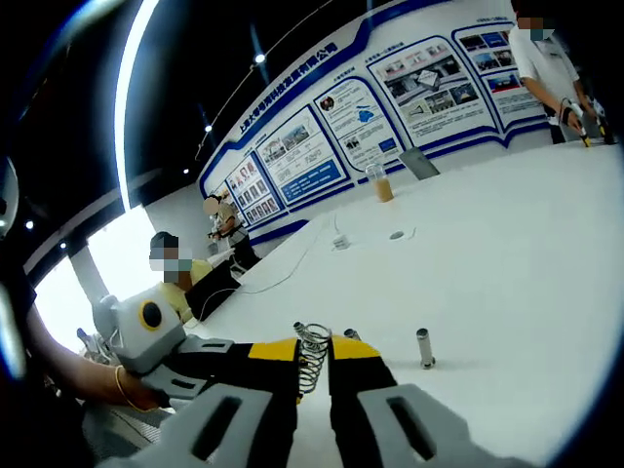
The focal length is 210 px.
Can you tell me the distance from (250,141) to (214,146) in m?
1.06

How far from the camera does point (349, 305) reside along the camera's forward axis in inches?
13.60

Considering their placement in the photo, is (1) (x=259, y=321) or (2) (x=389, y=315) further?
(1) (x=259, y=321)

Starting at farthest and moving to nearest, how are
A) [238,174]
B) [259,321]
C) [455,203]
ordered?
[238,174], [455,203], [259,321]

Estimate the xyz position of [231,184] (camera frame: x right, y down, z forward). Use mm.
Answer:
(-1608, -1083, 3601)

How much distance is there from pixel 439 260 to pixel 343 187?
2270 mm

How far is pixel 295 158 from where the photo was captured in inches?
102.21

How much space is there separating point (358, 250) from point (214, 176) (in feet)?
13.64

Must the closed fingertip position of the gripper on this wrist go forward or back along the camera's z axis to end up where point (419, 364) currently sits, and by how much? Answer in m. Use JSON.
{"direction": "forward", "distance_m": 0.049}

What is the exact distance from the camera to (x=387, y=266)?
399 millimetres

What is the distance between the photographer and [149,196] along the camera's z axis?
3.47 metres

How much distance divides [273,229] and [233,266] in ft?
4.51

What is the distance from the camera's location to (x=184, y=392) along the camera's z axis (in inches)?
3.62

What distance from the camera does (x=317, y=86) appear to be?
1.88 meters

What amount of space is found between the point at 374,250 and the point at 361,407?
1.535 ft

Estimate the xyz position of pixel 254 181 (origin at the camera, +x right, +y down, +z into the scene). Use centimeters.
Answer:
(-101.2, -99.4, 323.1)

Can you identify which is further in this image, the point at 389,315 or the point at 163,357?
the point at 389,315

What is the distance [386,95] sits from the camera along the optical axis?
1.59m

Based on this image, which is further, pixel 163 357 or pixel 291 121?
pixel 291 121

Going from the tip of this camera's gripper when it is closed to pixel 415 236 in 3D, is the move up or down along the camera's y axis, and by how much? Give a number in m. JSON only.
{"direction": "up", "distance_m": 0.073}

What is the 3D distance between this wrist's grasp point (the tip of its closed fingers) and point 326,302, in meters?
0.27

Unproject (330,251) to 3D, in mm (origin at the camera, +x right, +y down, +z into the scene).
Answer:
(46, 31, 645)

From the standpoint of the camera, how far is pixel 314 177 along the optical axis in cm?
262.5

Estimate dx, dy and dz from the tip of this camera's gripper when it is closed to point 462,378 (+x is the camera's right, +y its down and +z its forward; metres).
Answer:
(0.140, 0.073, 0.001)

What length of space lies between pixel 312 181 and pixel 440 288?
2565 mm

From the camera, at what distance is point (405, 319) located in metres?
0.25

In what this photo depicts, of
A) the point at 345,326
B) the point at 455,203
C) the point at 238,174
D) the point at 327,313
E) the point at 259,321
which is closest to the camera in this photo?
the point at 345,326
